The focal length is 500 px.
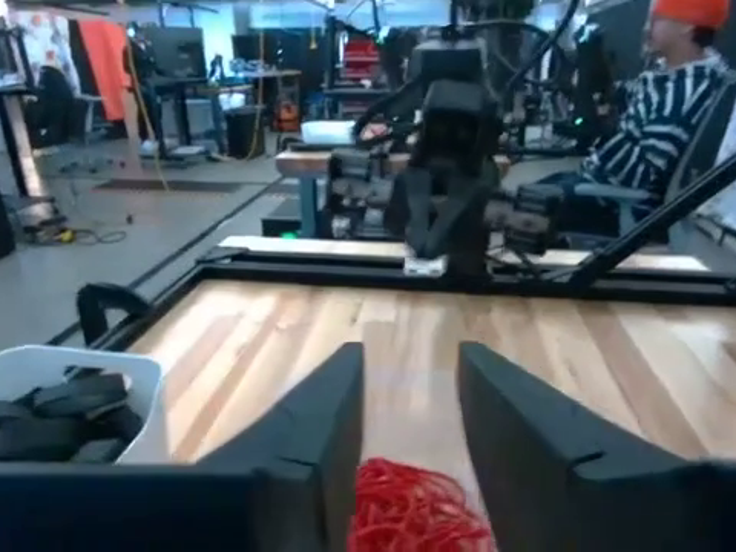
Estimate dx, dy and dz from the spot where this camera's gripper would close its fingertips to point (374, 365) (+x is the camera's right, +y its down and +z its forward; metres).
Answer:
(-0.004, 0.070, 0.391)

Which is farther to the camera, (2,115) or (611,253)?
(2,115)

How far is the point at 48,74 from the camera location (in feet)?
13.46

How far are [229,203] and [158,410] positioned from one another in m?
4.42

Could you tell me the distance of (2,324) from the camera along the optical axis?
248.4cm

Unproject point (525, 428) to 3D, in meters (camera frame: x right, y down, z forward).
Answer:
(0.022, 0.022, 0.070)

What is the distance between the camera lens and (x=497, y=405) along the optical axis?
0.08m

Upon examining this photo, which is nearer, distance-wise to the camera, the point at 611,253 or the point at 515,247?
the point at 515,247

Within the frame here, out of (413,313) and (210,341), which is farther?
(413,313)

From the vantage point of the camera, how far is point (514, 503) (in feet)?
0.25

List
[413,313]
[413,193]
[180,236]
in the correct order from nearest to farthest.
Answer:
[413,193] → [413,313] → [180,236]

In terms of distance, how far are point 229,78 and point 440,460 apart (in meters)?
5.17

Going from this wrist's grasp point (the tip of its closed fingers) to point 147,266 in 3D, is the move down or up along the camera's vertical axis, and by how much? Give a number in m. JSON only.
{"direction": "up", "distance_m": 0.084}

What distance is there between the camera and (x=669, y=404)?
0.44 m

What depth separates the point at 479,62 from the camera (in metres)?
0.40

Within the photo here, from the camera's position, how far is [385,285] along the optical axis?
67.0 cm

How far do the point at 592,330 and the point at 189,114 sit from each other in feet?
18.02

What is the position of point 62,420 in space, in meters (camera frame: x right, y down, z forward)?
(-0.203, 0.096, 0.327)

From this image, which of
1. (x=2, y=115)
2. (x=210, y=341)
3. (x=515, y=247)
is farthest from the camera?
(x=2, y=115)

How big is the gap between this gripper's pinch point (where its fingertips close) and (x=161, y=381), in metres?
0.29

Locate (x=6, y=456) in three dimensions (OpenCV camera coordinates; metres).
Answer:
(-0.222, 0.111, 0.303)

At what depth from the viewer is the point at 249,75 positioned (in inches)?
191.47

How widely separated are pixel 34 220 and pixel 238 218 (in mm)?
1503

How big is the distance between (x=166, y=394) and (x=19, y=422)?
145 mm

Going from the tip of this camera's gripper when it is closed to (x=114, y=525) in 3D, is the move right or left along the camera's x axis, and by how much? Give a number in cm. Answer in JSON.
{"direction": "left", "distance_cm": 2.9}

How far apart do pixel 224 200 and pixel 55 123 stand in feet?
5.23

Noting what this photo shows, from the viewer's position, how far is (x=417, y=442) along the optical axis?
397 millimetres
